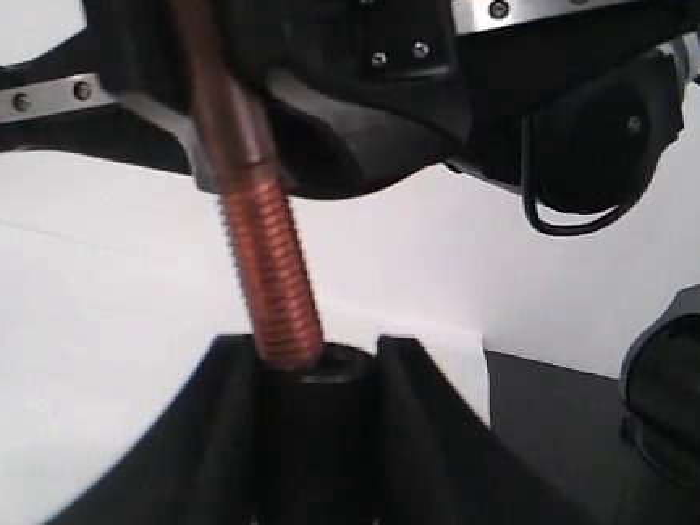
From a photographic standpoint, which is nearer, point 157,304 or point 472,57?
point 472,57

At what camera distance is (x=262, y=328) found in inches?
4.23

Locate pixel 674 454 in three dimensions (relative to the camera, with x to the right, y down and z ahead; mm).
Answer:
(168, 99, 441)

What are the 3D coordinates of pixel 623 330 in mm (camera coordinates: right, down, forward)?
(247, 60, 752)

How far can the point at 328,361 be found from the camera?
0.360 feet

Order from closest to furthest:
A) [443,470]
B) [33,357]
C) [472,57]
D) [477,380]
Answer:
1. [443,470]
2. [472,57]
3. [33,357]
4. [477,380]

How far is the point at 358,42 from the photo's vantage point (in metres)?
0.129

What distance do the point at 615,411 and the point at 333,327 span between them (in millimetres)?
249

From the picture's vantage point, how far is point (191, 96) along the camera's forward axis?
0.096 metres

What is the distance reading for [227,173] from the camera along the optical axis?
0.099m

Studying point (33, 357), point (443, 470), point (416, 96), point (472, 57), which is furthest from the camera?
point (33, 357)

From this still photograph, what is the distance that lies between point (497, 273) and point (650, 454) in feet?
1.000

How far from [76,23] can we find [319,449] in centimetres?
68.4

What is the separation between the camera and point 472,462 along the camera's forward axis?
0.279 ft

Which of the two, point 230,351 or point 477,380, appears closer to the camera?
point 230,351

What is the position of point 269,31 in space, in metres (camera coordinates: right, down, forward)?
(-0.010, -0.028, 0.095)

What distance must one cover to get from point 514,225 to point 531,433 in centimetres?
18.4

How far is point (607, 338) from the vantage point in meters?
0.756

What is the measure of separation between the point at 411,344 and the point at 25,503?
40.5 cm

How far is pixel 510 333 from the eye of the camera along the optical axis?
76.4 cm

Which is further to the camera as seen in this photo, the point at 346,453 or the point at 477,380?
the point at 477,380

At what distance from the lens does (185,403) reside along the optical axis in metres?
0.095

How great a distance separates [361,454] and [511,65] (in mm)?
88
